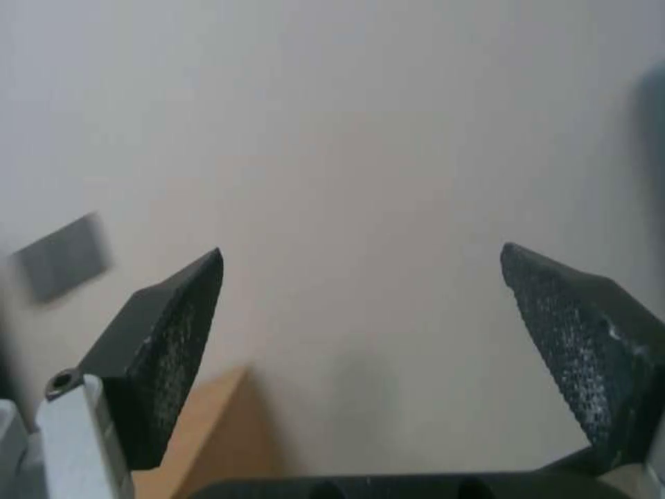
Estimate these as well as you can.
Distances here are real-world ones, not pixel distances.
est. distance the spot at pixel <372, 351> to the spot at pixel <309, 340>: 0.06 m.
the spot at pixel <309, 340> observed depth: 0.34 m.
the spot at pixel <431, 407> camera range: 0.34 m.
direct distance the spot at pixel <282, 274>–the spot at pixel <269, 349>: 0.06 m.
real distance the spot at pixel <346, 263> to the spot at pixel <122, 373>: 0.27 m.
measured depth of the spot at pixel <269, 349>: 0.35 m.
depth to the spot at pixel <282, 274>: 0.34 m.
